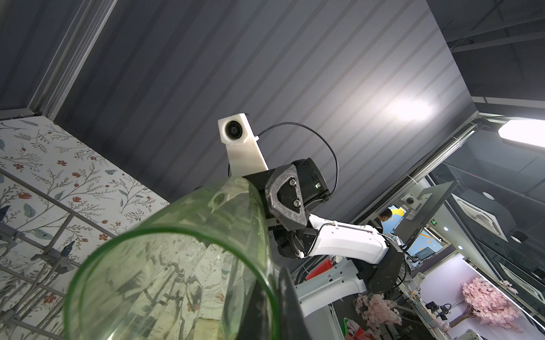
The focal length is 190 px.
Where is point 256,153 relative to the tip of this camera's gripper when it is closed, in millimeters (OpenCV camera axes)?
(-19, -68, 135)

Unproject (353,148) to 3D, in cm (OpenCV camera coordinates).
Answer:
(28.6, -6.8, 67.3)

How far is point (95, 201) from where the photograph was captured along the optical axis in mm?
462

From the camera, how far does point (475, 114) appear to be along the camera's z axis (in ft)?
2.182

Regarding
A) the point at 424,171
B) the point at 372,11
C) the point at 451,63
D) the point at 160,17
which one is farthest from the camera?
the point at 424,171

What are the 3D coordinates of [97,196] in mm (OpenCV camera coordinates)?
(-433, 62, 472)

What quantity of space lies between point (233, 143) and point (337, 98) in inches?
19.40

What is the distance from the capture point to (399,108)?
25.00 inches

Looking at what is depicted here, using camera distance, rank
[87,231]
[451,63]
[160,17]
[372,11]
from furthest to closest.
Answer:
[451,63] > [372,11] > [160,17] > [87,231]

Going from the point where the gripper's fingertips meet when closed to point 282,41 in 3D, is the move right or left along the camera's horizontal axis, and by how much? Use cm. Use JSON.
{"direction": "right", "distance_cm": 2.8}

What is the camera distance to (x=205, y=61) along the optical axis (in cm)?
53.9

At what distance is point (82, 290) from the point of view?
0.080 m

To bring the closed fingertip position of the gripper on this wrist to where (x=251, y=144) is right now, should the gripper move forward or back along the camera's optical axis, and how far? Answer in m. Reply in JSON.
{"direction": "forward", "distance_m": 0.133}

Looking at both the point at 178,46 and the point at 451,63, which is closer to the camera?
the point at 178,46

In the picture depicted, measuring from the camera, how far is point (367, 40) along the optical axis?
55.4cm

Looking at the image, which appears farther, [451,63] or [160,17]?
[451,63]

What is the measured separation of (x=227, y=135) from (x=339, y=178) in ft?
1.892

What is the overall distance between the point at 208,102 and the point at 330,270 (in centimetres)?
54.7

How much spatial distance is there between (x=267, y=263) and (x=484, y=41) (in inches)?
127.49

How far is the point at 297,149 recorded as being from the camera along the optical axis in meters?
0.655

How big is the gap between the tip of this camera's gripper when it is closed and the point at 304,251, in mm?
245

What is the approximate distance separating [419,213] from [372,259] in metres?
0.405

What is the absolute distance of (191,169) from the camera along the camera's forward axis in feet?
2.120

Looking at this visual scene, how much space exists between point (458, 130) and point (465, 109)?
67mm

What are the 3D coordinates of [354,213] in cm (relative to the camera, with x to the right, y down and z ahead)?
(33.2, 16.8, 77.4)

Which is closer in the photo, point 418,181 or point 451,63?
point 451,63

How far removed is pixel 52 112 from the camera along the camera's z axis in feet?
1.779
